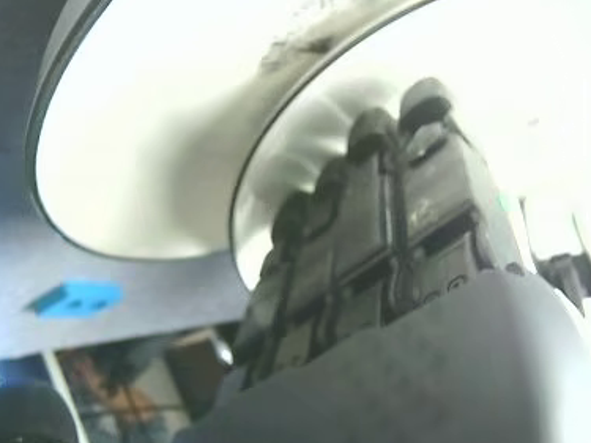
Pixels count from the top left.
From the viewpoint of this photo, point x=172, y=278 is 0.325 meters away.
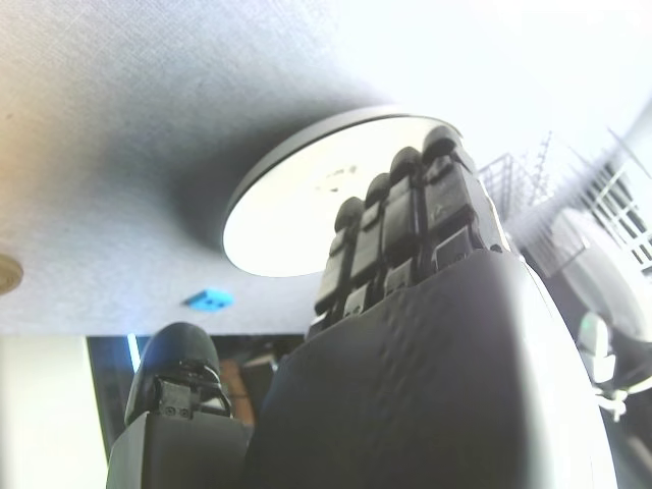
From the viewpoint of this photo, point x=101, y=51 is 0.120 meters away.
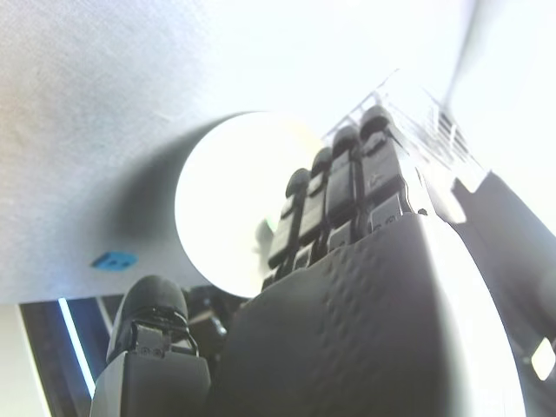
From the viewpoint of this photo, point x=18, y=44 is 0.137 meters away.
